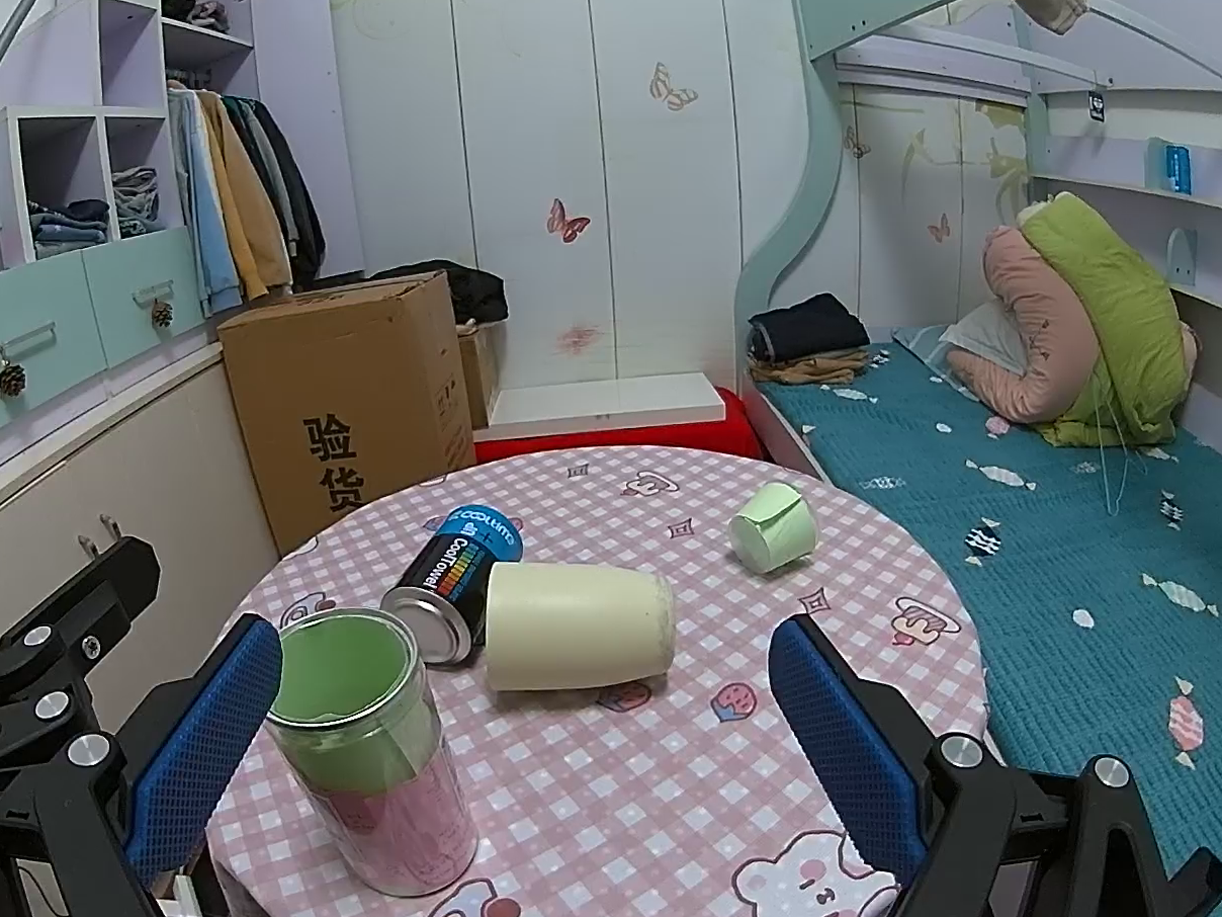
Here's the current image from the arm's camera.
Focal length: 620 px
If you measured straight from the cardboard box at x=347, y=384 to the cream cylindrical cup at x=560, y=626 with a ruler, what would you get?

about 976 mm

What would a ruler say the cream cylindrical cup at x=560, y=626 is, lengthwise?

about 104 mm

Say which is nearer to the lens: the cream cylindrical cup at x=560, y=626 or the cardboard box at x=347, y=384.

the cream cylindrical cup

